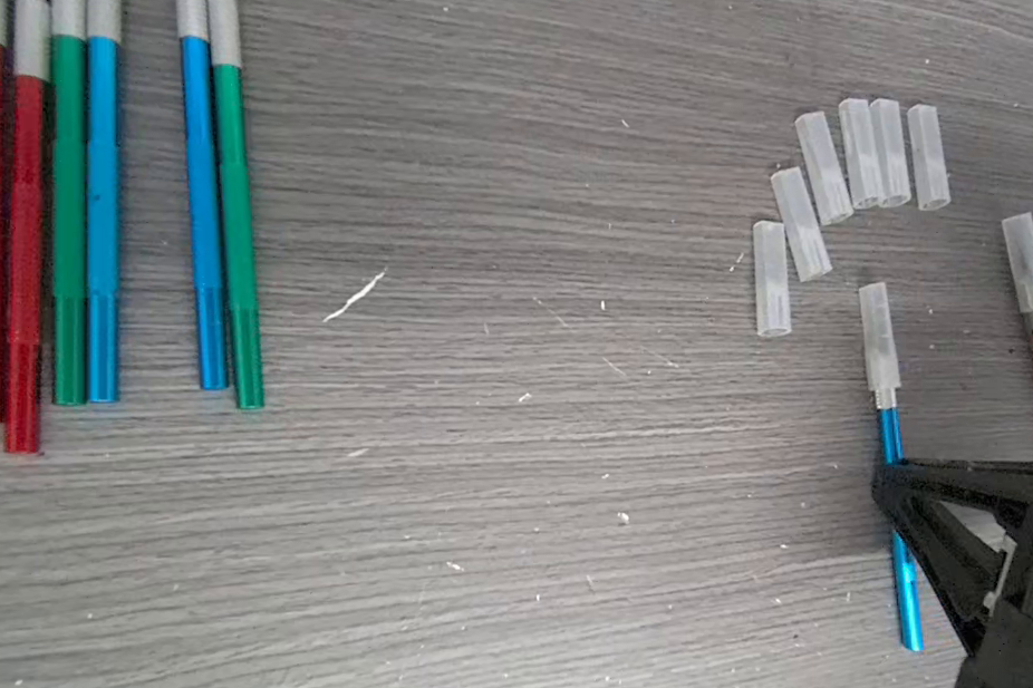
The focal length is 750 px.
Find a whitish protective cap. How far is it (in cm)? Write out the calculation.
Location: (830, 189)
Edge pixels: (808, 111), (839, 221)
Size in pixels = sqrt((839 - 808)**2 + (221 - 111)**2) = 114 px
True size ~ 4.3 cm
Distance from the camera = focal length * true size / size in pixels = 750 * 4.3 / 114 = 28.3 cm
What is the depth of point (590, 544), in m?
0.261
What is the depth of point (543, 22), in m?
0.262
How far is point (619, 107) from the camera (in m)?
0.271
